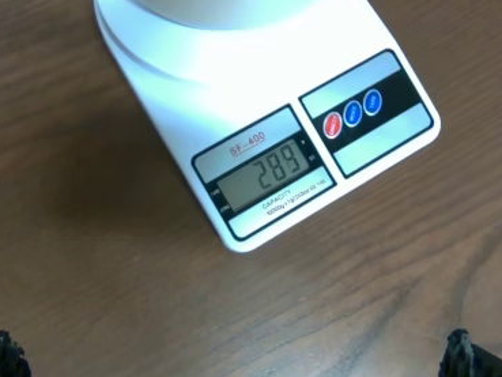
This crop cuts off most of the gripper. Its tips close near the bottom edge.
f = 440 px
How deep is the grey display located at x=279, y=166 relative to the fingertips, in the gripper's pointing direction? No need to be exact.
Answer: Around 169 millimeters
Is the white scale located at x=289, y=105 less than 280 millimeters from where the fingers end? (yes/no)
Answer: Yes
Would the gripper have to move left or right to meet the grey display located at x=279, y=166?
Answer: Right
